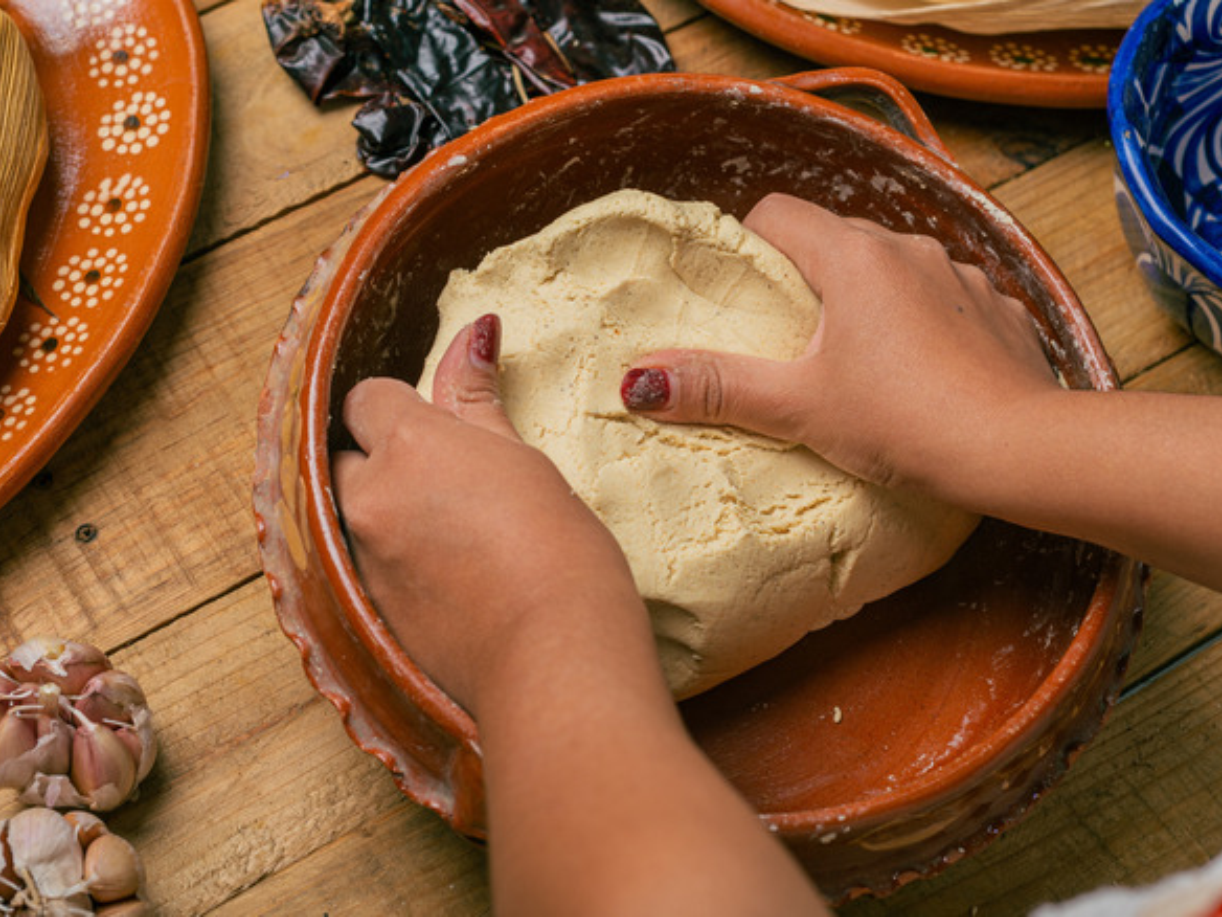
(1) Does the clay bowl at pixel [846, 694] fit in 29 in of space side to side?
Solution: yes
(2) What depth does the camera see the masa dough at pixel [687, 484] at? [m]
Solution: 0.55
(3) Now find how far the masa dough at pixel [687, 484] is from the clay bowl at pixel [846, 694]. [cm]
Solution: 10
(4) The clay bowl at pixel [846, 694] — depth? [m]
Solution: 0.59
